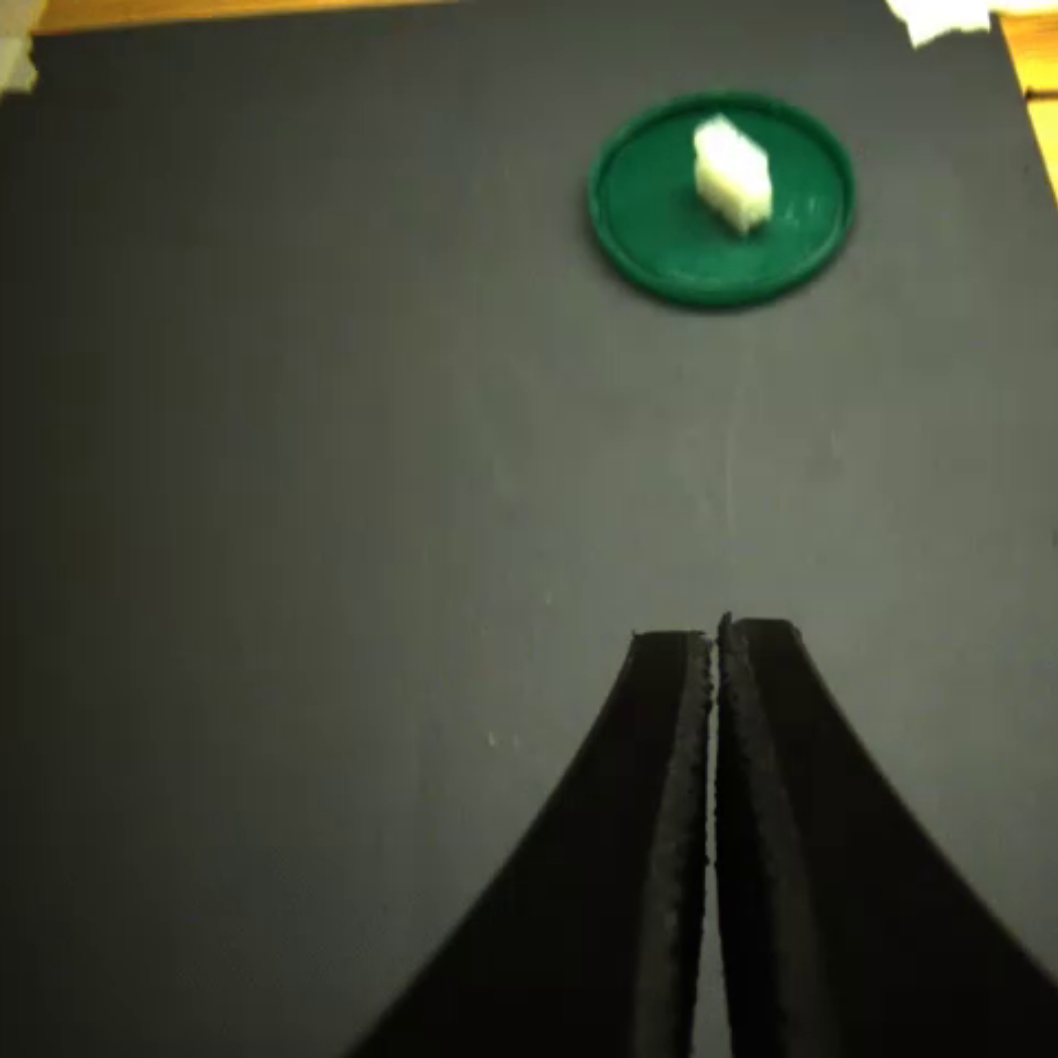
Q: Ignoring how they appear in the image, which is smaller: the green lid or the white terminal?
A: white terminal
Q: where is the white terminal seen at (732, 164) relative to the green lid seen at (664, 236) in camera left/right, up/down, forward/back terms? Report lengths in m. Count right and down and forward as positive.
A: 0.021, -0.018, -0.013
